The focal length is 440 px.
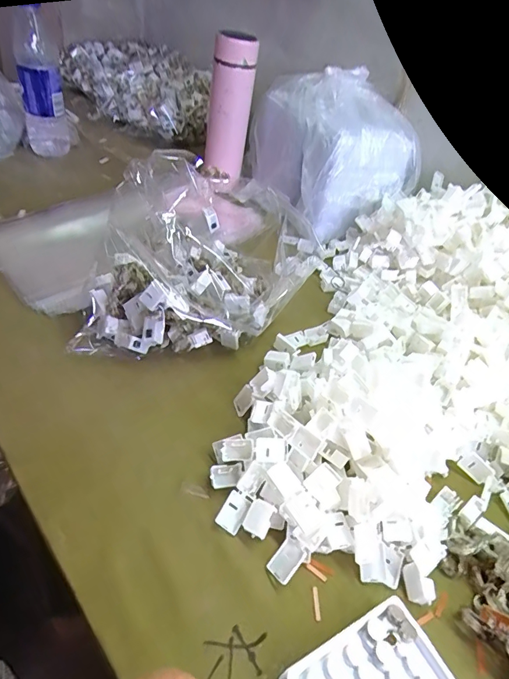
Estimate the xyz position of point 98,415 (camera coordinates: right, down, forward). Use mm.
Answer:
(-142, 69, 399)

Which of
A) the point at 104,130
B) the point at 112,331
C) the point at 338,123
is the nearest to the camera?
the point at 112,331

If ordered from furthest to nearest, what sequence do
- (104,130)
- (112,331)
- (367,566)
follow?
(104,130) → (112,331) → (367,566)

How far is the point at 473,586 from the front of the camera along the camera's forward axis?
33.7cm

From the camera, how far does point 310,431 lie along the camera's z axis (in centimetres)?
36.5

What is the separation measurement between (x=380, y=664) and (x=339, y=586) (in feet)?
0.18

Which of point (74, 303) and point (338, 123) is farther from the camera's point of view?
point (338, 123)

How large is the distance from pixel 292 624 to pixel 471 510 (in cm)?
17.9

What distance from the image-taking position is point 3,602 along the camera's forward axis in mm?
848

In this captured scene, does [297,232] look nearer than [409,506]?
No

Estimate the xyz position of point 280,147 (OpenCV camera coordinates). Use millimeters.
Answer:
(40, -293, 668)

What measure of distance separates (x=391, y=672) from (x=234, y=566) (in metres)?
0.12

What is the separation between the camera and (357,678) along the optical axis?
0.881ft

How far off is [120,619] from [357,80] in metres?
0.68

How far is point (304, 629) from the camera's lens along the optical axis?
0.30 metres

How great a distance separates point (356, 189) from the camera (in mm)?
618

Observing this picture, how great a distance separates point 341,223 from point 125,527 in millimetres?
510

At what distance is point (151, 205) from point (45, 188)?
1.233 feet

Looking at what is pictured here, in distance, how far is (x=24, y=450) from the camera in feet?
1.19

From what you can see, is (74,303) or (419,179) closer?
(74,303)

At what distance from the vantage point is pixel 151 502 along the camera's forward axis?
0.34 metres

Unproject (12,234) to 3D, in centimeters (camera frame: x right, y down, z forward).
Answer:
(-29.6, -12.8, 53.5)

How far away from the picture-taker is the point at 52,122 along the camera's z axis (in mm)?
715
